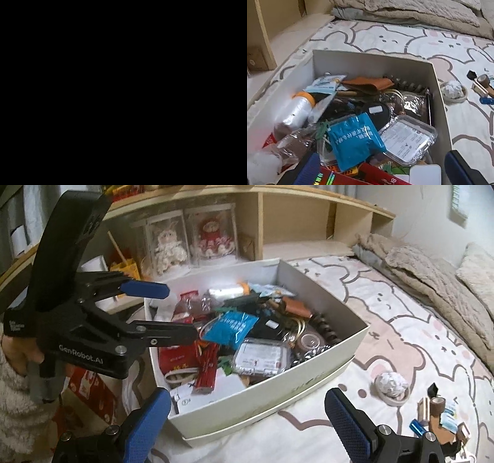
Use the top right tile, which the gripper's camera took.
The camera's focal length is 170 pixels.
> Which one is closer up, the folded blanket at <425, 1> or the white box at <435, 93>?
white box
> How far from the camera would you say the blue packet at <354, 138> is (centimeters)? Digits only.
22
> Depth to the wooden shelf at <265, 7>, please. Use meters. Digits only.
0.57
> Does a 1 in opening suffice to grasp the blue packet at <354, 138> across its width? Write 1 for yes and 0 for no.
0
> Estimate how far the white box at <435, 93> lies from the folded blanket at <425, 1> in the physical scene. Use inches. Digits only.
31
